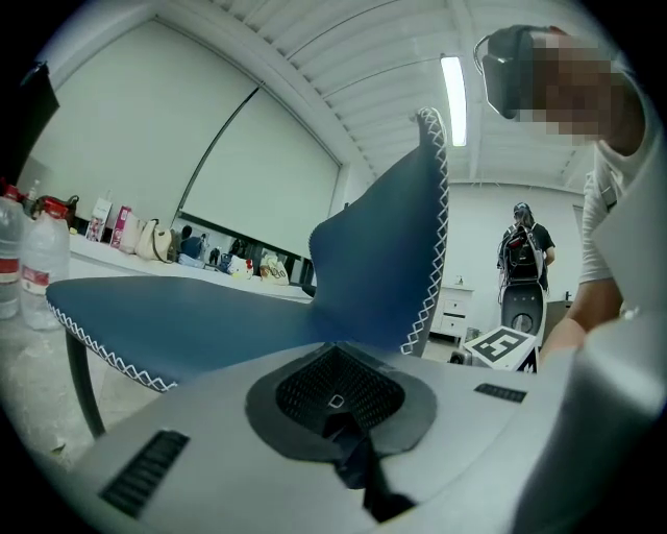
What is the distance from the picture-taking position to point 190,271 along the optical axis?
3.208ft

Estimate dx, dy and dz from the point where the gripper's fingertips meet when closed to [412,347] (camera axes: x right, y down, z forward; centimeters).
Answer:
(6.5, 2.3, 2.0)

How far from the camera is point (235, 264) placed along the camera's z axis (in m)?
1.393

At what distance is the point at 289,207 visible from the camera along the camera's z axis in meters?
1.866

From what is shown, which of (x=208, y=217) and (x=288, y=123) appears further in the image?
(x=288, y=123)

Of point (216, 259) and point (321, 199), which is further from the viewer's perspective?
point (321, 199)

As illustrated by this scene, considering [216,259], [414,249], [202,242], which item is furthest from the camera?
[216,259]

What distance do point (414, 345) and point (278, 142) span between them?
2312 mm

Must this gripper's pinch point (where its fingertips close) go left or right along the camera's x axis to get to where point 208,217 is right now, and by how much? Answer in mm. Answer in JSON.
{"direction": "left", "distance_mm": 1131}

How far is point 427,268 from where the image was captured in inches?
4.93

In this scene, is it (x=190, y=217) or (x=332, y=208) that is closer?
(x=190, y=217)

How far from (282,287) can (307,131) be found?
227.9 centimetres

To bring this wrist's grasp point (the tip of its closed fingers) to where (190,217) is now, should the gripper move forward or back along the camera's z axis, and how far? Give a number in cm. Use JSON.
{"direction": "forward", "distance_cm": 93.5}

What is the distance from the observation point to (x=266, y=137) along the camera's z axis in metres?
1.454

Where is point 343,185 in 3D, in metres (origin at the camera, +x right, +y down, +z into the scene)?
(0.157, -1.387, 2.485)

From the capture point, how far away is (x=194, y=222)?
1.108m

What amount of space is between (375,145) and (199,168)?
2671 millimetres

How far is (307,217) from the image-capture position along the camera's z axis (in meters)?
2.139

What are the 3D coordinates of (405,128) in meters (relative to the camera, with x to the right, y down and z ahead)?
(1.111, -2.143, 1.846)

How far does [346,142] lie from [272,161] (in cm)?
144.8

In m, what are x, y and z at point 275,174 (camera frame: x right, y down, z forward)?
(-0.694, -1.097, 1.651)

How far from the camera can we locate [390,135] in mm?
2046

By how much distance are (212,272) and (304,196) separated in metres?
1.499

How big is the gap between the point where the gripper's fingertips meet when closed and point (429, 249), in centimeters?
10.1

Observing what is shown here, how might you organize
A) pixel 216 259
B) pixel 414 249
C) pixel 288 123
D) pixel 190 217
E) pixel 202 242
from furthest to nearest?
pixel 288 123 → pixel 216 259 → pixel 202 242 → pixel 190 217 → pixel 414 249

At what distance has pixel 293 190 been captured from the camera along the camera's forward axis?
74.32 inches

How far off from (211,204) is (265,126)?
1.165m
